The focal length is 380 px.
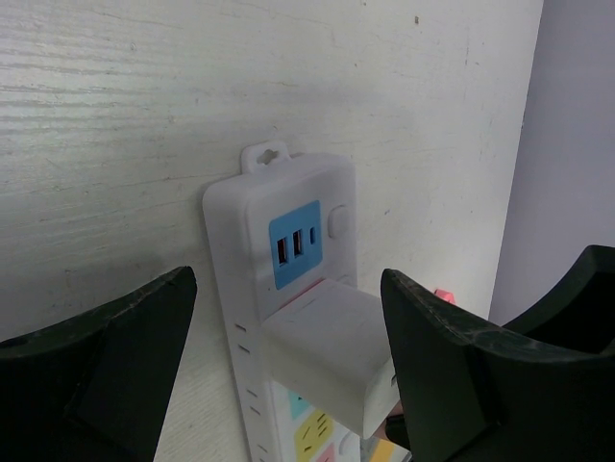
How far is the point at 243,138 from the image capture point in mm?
176

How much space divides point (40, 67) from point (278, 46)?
0.339 ft

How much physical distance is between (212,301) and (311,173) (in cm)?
7.7

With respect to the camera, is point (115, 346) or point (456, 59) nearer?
point (115, 346)

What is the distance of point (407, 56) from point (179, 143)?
0.652 ft

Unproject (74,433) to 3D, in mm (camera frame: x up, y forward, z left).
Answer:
(-39, 73, 44)

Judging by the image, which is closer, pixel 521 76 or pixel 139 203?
pixel 139 203

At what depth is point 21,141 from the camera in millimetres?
113

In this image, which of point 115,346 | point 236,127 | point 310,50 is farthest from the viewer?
point 310,50

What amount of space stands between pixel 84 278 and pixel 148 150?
52mm

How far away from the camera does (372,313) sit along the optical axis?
0.557 feet

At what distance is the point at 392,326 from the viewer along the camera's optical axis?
130 millimetres

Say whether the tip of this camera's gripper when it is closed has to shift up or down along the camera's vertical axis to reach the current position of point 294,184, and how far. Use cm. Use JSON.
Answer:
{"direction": "up", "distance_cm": 3.9}

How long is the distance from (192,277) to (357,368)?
72 mm

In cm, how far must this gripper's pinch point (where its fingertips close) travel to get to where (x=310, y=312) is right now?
3.1

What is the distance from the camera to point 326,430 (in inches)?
9.12

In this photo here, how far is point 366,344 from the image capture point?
152mm

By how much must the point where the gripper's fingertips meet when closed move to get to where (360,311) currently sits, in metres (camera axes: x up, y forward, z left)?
(-0.018, 0.022, -0.033)

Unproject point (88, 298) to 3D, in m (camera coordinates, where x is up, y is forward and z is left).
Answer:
(-0.024, 0.138, 0.078)

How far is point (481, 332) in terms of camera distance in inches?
3.25

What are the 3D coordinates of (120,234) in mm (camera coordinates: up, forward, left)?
(0, 142, 68)

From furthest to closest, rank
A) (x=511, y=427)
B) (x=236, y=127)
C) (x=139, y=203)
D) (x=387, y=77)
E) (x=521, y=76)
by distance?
(x=521, y=76) > (x=387, y=77) > (x=236, y=127) > (x=139, y=203) > (x=511, y=427)

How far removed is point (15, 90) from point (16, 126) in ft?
0.033

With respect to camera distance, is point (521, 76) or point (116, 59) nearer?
point (116, 59)

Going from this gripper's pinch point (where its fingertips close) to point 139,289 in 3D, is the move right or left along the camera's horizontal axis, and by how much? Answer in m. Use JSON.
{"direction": "left", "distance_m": 0.044}

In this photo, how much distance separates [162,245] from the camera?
156mm

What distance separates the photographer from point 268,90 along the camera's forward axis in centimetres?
18.1
